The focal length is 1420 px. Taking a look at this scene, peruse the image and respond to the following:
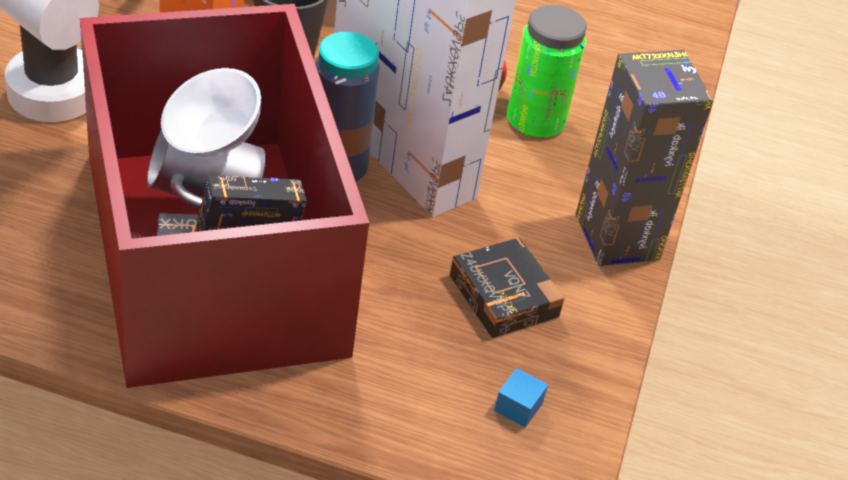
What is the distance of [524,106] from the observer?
148.6cm

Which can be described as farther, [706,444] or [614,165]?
[706,444]

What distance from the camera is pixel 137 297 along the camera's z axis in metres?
1.139

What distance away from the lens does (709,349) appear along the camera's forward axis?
2.188m

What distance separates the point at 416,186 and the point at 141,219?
0.271m

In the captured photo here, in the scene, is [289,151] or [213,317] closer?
[213,317]

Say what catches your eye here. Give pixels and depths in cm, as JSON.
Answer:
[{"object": "box", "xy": [642, 155], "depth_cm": 128.8}, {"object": "jar", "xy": [547, 71], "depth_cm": 144.5}]

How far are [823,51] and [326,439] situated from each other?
1.887 meters

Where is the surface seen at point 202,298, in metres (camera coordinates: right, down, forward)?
(-0.182, 0.048, 1.161)

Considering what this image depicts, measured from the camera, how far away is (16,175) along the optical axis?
1383mm

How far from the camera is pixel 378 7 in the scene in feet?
4.426

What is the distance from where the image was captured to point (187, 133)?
128.4cm

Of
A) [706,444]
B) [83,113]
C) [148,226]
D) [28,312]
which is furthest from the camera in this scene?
[706,444]

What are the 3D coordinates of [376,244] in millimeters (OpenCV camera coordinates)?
(-46, 4, 1373)

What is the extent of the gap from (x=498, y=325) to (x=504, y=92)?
362 mm

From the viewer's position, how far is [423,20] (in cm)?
129.4

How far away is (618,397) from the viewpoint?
4.173 ft

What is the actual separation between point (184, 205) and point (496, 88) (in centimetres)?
32.3
